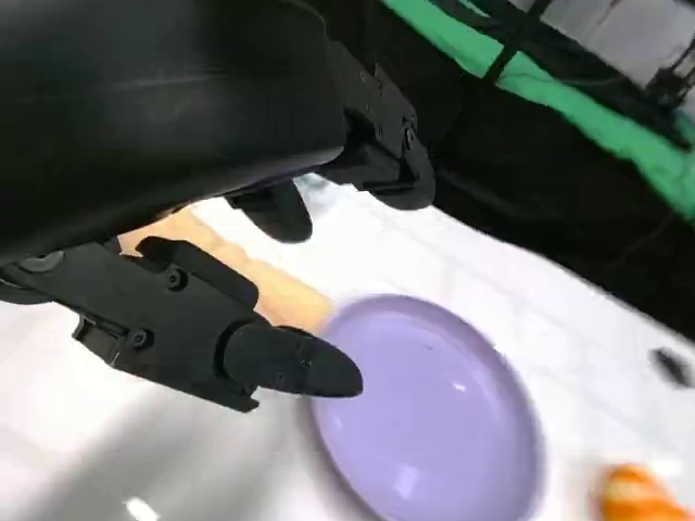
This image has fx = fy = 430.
[request] Where along the depth axis is the spot at pixel (174, 411), counting from the camera? (Unit: cm) Format: JSON
[reply] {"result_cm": 27.0}
[request] How much more remote from the camera is the spot at pixel (641, 422) than the spot at pixel (377, 389)? (Unit: cm) Format: JSON
[reply] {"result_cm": 10.3}
[request] Looking at this photo, what's the depth of the spot at pixel (603, 102)? (Unit: cm) Format: JSON
[reply] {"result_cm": 101.5}
[request] What's the depth to the spot at pixel (521, 210)? (Unit: cm) Format: JSON
[reply] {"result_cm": 88.3}
[request] Give me the range from the camera to the spot at pixel (365, 198). (Unit: cm) Format: JSON
[reply] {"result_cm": 52.3}
